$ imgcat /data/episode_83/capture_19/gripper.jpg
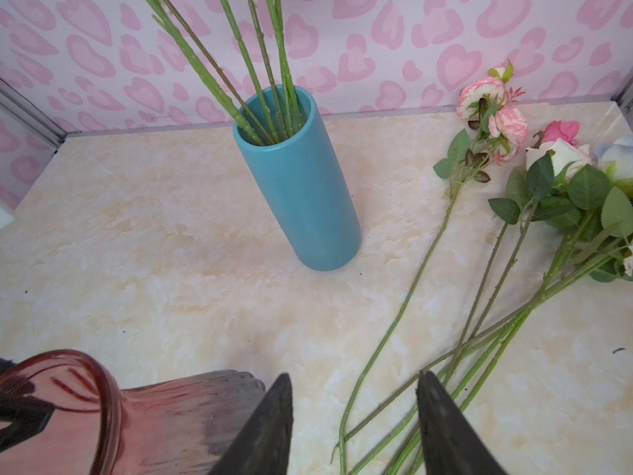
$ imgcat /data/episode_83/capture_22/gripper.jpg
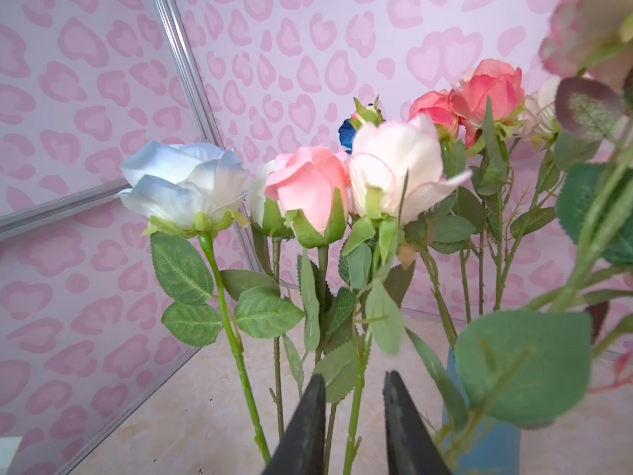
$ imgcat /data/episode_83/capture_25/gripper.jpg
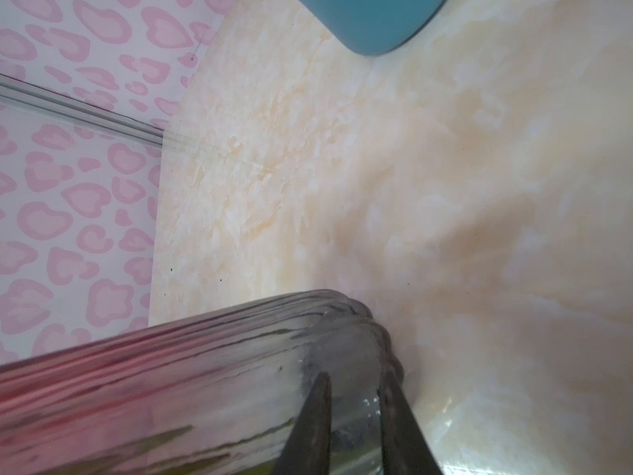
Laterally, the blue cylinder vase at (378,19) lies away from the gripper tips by 1.6 cm right.
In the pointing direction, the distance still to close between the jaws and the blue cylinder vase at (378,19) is 11.8 cm.
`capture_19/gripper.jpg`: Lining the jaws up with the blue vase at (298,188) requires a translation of 4.4 cm left and 1.1 cm up.
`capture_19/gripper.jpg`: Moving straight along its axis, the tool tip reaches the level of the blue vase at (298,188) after 16.8 cm.
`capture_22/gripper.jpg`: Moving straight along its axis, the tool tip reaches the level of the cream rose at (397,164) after 8.0 cm.
